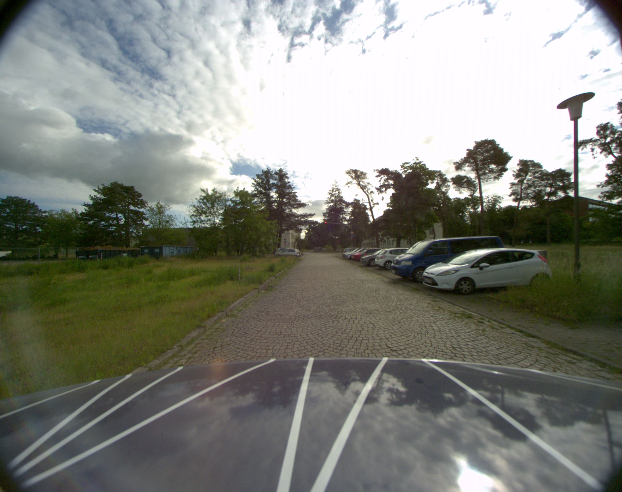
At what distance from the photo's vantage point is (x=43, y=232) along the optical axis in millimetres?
58632

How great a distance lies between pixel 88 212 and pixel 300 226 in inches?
1810

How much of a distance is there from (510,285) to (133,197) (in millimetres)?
74528

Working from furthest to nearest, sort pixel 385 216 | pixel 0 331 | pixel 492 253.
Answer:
pixel 385 216
pixel 492 253
pixel 0 331

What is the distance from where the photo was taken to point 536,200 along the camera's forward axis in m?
49.5

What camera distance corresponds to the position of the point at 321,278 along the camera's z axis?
12.0 m

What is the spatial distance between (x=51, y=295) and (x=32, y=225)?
3184 inches

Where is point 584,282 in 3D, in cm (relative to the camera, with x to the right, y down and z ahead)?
(667, 84, 535)

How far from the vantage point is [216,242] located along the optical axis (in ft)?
96.5

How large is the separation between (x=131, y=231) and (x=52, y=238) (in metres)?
20.8

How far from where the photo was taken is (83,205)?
160 ft

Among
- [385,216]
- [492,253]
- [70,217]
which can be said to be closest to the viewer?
[492,253]

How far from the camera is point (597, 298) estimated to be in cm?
489

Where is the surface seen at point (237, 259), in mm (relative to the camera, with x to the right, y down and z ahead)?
(-9315, 1350, 27347)

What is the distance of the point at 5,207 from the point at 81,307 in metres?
86.3

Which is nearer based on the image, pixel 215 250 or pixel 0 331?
pixel 0 331

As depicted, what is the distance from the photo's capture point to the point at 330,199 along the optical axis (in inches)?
2991

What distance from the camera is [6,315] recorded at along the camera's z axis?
5.62m

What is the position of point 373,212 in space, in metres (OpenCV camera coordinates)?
(14.31, -8.50, 51.24)

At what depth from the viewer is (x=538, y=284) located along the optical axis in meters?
5.85

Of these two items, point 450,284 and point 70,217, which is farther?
point 70,217

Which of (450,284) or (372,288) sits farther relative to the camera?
(372,288)

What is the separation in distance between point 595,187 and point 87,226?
473 ft
